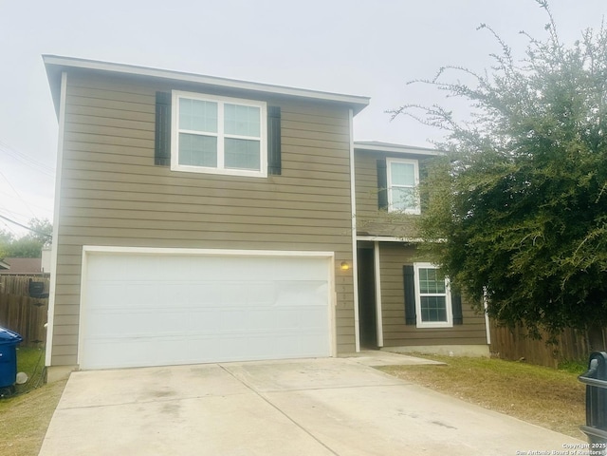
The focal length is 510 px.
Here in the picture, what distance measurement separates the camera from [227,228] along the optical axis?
913 cm

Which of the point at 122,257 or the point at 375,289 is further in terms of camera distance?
the point at 375,289

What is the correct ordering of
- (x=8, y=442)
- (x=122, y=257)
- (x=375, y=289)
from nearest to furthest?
(x=8, y=442), (x=122, y=257), (x=375, y=289)

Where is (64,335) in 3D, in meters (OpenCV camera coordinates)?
(-3.74, 1.69, 7.98)

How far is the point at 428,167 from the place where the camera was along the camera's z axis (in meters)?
7.50

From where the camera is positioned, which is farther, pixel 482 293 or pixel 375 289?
pixel 375 289

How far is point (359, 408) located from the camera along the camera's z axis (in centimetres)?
564

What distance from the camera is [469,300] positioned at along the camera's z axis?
290 inches

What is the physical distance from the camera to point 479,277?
6520 millimetres

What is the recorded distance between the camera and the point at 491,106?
655 cm

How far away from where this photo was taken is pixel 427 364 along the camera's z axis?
29.2 feet

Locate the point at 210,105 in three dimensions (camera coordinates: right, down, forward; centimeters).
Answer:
(-172, -224, 935)

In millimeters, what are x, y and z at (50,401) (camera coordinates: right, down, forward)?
(-3145, 2153, 6324)

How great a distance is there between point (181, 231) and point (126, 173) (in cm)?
135

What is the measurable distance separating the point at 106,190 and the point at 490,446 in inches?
272

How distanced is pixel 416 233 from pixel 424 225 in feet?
2.51

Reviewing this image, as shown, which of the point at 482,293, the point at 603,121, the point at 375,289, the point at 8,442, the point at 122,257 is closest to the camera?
the point at 8,442

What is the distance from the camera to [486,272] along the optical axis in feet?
21.1

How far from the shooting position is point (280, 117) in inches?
385

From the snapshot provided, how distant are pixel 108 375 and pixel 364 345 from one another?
254 inches

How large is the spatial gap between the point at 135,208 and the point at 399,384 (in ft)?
16.8

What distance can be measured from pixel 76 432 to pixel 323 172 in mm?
6540

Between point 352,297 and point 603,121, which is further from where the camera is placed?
point 352,297
